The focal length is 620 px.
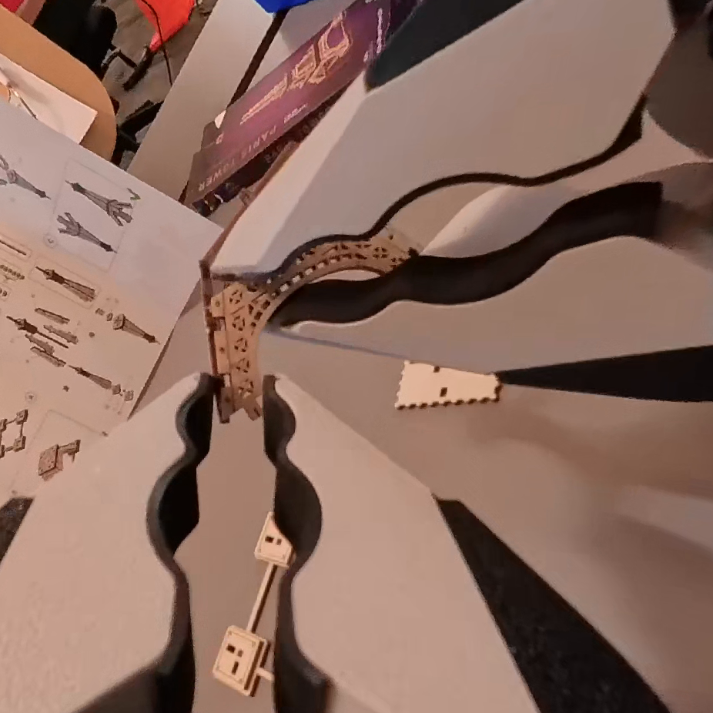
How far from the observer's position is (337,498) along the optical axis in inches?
3.76

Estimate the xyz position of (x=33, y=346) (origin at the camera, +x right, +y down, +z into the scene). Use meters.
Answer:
(-0.230, -0.005, 0.408)

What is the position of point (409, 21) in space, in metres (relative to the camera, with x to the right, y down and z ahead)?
(0.006, -0.049, 0.105)

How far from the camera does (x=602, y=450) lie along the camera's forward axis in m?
0.232

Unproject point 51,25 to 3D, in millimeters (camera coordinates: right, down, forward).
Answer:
(-856, -895, 1729)

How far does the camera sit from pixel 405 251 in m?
0.159

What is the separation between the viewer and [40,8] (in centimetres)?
155.1

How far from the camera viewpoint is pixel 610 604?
0.203 meters

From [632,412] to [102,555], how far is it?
200 millimetres

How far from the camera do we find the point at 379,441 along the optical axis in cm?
28.6

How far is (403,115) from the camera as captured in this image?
0.372 ft

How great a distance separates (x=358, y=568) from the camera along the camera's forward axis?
3.23 inches

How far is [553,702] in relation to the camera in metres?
0.068
